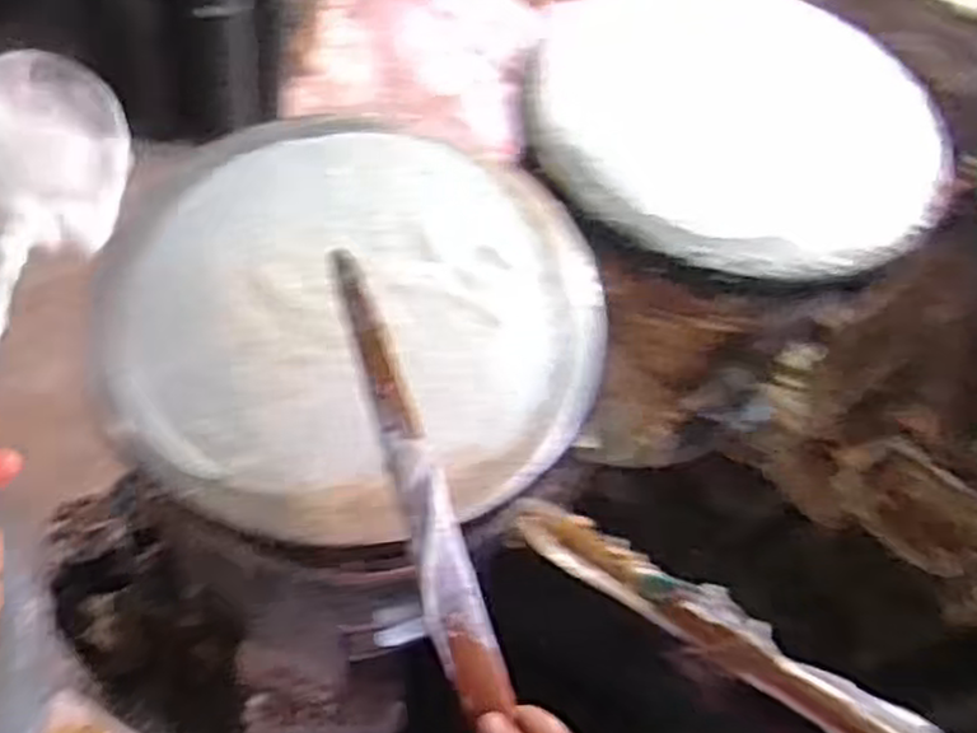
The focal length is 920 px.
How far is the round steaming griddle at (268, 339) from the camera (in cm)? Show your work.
Opposite edges: (90, 336), (606, 336)
True size: about 38.4 cm
Size in pixels = 606 - 90 = 516 px
Depth = focal length * true size / size in pixels = 920 * 38.4 / 516 = 68.5 cm
